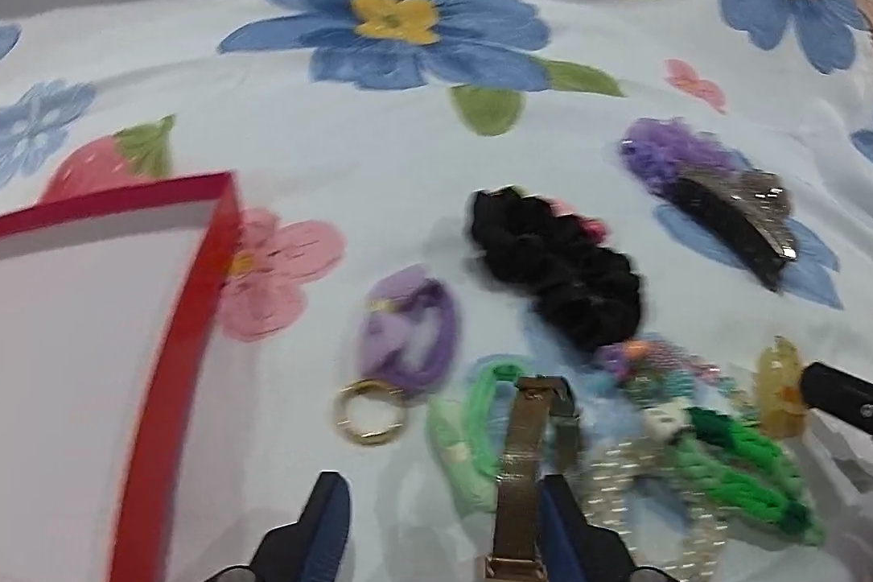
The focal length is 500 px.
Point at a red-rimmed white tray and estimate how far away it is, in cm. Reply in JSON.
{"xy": [91, 363], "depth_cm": 16.8}
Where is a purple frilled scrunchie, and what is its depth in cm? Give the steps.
Location: (408, 294)
Opposite edges: (365, 319), (457, 339)
Size in pixels = sqrt((457 - 365)**2 + (339 - 319)**2) = 94 px
Actual size ~ 3.5 cm
Depth = focal length * actual size / size in pixels = 500 * 3.5 / 94 = 18.6 cm
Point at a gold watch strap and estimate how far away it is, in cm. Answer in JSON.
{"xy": [542, 399], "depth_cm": 14.4}
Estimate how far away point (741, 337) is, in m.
0.215
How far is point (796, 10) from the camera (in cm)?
38.2
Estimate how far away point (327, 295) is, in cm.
19.8
